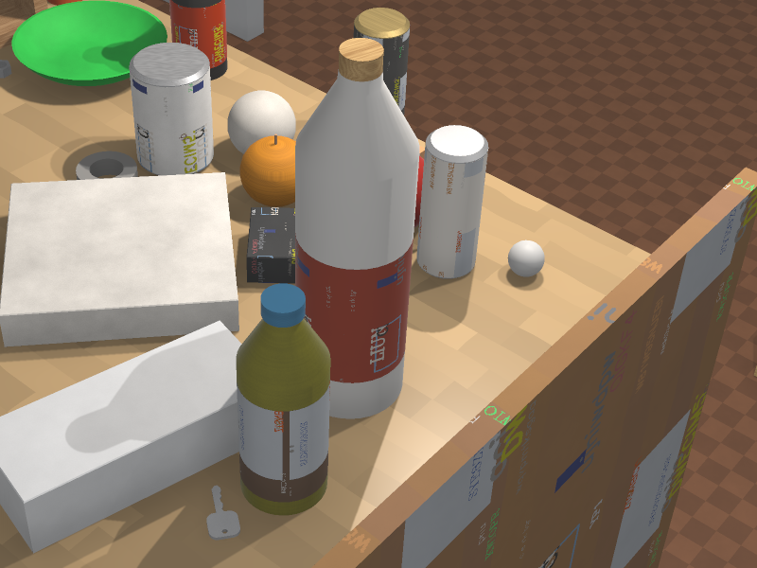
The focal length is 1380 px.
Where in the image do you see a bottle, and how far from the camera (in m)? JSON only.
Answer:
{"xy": [358, 230], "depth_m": 0.967}

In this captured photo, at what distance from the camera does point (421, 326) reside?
117.8 centimetres

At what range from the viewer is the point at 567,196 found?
2.768m

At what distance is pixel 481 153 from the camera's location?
1146 mm

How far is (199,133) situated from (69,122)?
0.550 feet

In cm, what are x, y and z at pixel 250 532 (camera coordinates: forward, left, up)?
(100.2, 9.3, -18.1)

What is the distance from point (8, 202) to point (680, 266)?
621mm

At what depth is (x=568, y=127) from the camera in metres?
2.955

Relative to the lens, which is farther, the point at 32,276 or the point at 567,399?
the point at 32,276

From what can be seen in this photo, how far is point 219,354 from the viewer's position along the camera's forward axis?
1.061 m

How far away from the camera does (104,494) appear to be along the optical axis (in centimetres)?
99.0

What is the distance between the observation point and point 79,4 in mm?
1504

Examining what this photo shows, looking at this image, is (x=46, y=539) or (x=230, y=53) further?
(x=230, y=53)

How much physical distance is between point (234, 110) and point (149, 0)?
2077 millimetres

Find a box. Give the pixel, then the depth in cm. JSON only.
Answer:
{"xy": [117, 259], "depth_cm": 117.2}

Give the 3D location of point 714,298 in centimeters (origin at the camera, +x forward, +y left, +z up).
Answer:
(119.6, -29.2, -1.3)

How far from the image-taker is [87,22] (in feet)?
4.940

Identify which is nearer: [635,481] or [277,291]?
[277,291]

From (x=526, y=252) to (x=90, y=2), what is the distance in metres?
0.604
